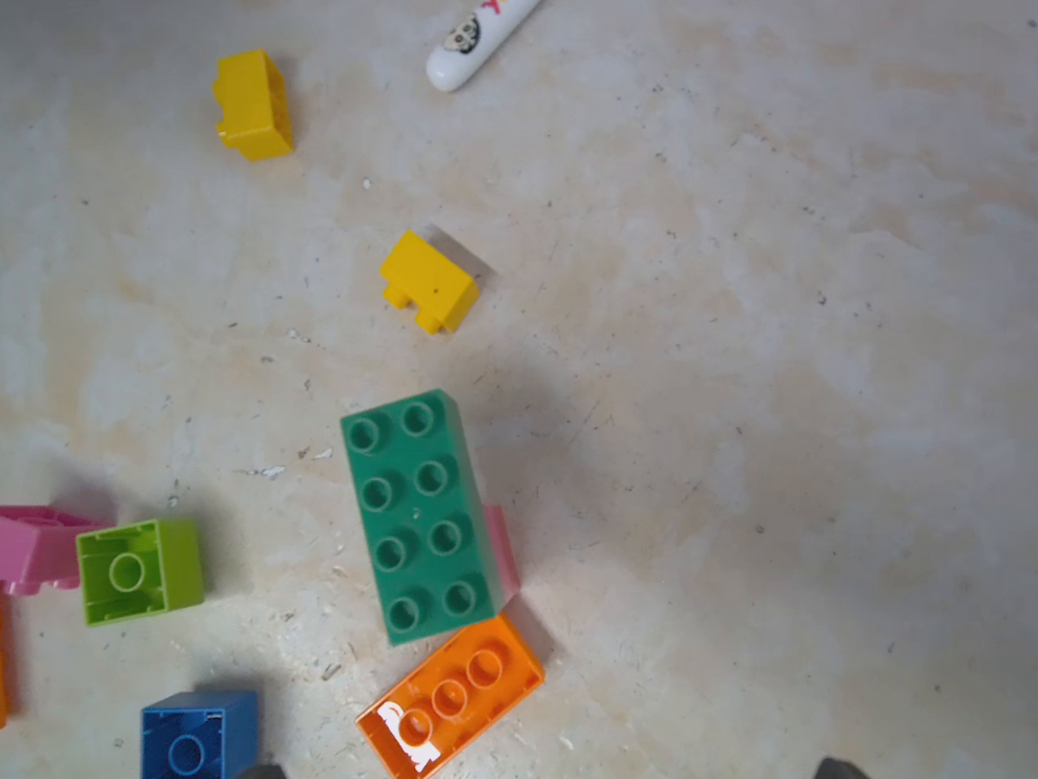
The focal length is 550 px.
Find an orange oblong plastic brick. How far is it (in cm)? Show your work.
Pixel: (479, 674)
Opposite edges: (380, 758), (522, 639)
Size in the image = √((522 − 380)² + (758 − 639)²) = 185 px
Real size ≈ 6.5 cm
Depth = focal length × real size ÷ size in the image = 550 × 6.5 ÷ 185 = 19.3 cm
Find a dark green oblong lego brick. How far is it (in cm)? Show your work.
Pixel: (413, 481)
Opposite edges: (364, 529), (480, 501)
Size in the image = √((480 − 364)² + (529 − 501)²) = 119 px
Real size ≈ 3.4 cm
Depth = focal length × real size ÷ size in the image = 550 × 3.4 ÷ 119 = 15.7 cm
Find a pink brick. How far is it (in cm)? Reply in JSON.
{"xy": [11, 546], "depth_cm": 19.2}
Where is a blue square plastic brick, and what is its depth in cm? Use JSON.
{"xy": [201, 726], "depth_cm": 20.2}
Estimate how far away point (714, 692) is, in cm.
20.1
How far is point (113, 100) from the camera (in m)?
0.232
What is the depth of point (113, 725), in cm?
21.6
